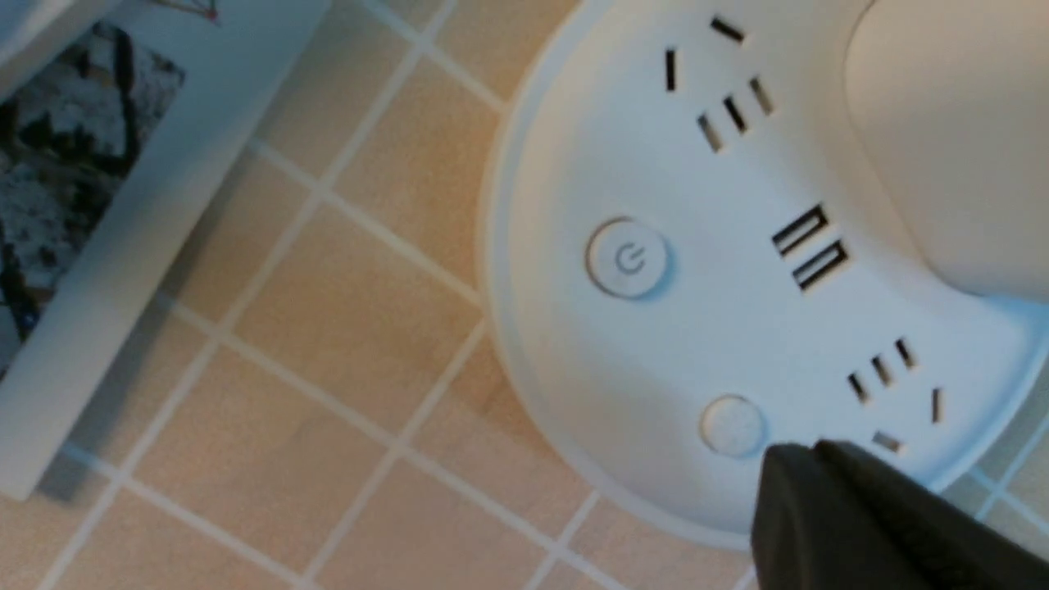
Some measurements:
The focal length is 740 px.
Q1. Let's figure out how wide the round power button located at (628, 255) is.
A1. 1.6 centimetres

